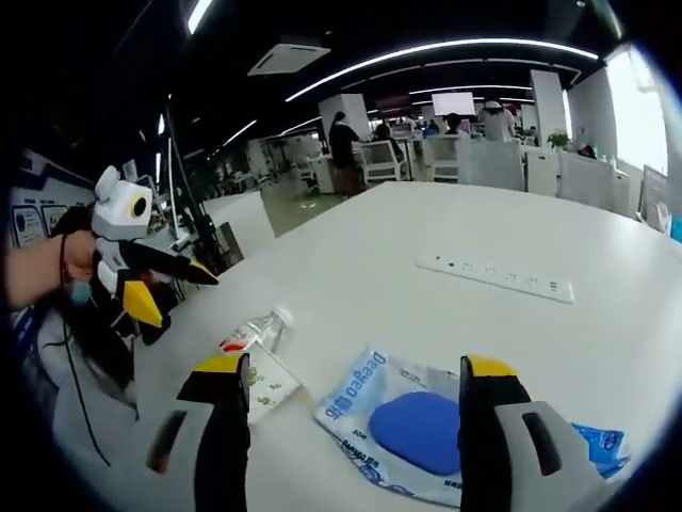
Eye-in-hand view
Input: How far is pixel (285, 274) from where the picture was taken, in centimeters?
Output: I'd estimate 48.1 cm.
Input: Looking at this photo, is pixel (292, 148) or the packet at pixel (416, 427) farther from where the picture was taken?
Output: Farther: pixel (292, 148)
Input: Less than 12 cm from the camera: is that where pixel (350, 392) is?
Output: No
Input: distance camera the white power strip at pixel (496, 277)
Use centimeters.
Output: Roughly 32.4 cm from the viewpoint.
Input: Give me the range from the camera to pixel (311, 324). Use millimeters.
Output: Looks like 332 mm.
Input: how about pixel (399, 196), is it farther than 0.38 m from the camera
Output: Yes
